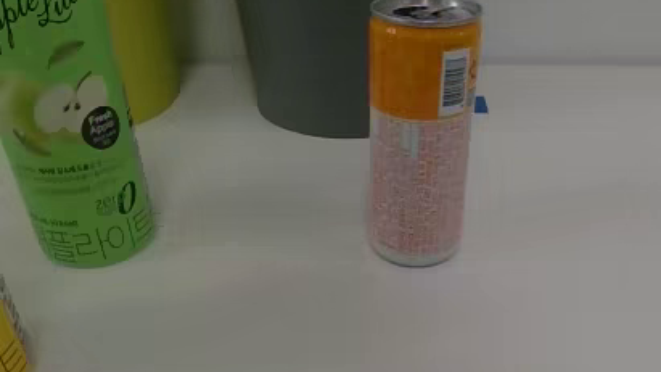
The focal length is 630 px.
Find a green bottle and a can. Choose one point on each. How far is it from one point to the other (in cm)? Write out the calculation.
Green bottle: at (65, 123), depth ≈ 29.5 cm
Can: at (422, 62), depth ≈ 27.8 cm
Gap in the image plane ≈ 16.9 cm
Depth gap = 29.5 - 27.8 = 1.7 cm
Total distance = √(gap in the image plane² + depth gap²) = √(16.9² + 1.7²) = 17.0 cm
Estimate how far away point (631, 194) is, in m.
0.419
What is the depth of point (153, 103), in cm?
50.3
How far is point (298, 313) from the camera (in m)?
0.317
